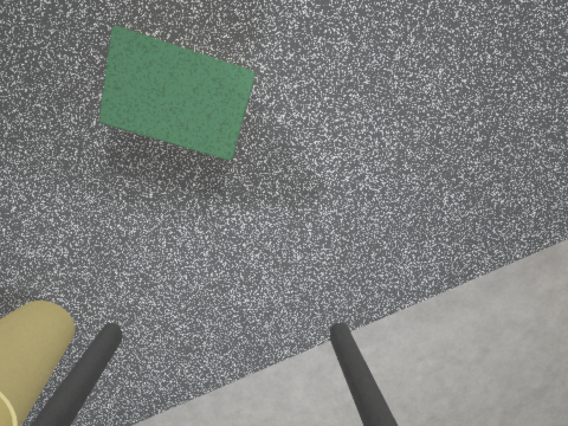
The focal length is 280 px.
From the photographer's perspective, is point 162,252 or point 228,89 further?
point 162,252

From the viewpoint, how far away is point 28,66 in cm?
20.3

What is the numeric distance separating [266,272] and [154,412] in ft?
0.726

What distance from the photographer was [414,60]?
25.2 centimetres

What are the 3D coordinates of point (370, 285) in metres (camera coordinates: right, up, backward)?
(0.088, -0.076, -0.308)

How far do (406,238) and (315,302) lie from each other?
0.112 meters

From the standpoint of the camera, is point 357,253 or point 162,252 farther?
point 357,253

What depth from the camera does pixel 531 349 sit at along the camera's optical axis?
1388 mm

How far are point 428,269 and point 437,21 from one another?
0.225 m

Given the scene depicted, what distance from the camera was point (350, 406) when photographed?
4.407ft

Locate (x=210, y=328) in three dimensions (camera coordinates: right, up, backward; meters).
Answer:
(-0.081, -0.124, -0.294)

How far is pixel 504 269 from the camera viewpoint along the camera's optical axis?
1245mm

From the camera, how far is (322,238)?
0.284 metres

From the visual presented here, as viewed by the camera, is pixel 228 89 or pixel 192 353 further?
pixel 192 353

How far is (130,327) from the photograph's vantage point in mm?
279

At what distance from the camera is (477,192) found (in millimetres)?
295

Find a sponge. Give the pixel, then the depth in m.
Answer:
[174, 94], 0.191 m

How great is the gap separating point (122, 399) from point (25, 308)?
5.95 inches
